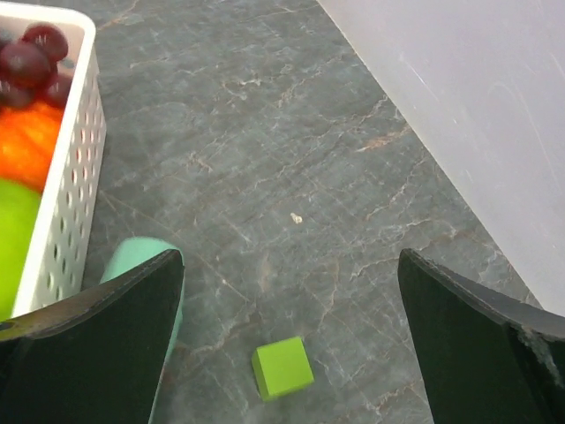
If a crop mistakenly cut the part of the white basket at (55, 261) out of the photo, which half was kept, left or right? right
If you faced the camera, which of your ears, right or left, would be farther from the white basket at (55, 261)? left
